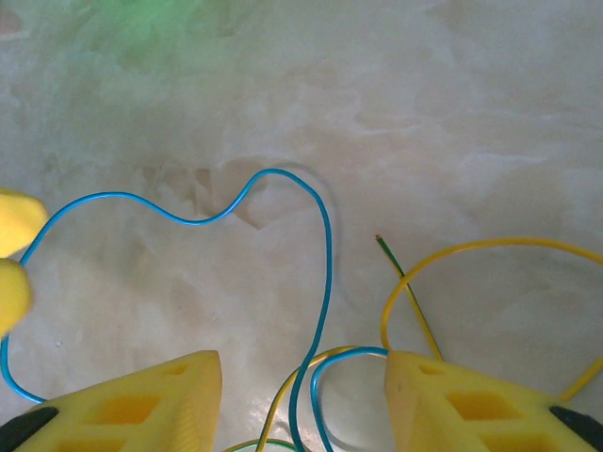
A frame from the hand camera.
- Which one is deeper in the image, the surface at (140, 220) or the surface at (534, 215)?
- the surface at (140, 220)
- quick check: the surface at (42, 45) or the surface at (255, 436) closer to cam?
- the surface at (255, 436)
- The surface at (443, 439) from the surface at (255, 436), distance? Measure in cm.
- 8.7 cm
- Order the surface at (443, 439) and the surface at (321, 326) by distance to the camera: which is closest?
- the surface at (443, 439)
- How far is the surface at (40, 247) from where the picture was taken? Measure in cm.
- 21.6 cm
